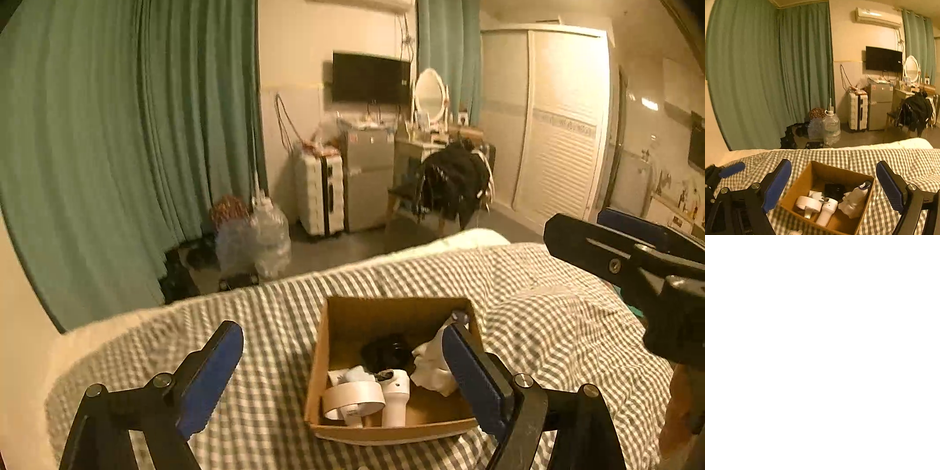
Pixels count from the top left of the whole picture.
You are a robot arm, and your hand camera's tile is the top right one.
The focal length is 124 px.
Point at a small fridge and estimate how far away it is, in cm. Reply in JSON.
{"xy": [880, 105], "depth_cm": 180.1}
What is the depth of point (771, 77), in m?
1.523
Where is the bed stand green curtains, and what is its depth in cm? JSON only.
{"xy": [764, 73], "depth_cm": 130.6}
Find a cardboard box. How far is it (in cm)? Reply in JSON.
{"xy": [794, 185], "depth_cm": 30.7}
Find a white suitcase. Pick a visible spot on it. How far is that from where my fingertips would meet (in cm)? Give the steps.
Where the fingertips would meet: at (835, 161), depth ~ 12.9 cm
White suitcase: at (857, 111), depth ~ 180.7 cm
Forward = object depth - fingertip depth = 180.7 - 12.9 = 167.8 cm
Right of the fingertips ~ 34.3 cm
Down from the fingertips ~ -27.2 cm
Straight-line distance = sqrt(forward**2 + right**2 + down**2) = sqrt(167.8**2 + 34.3**2 + (-27.2)**2) = 173.4 cm
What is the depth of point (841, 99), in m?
2.136
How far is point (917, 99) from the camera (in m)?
1.098
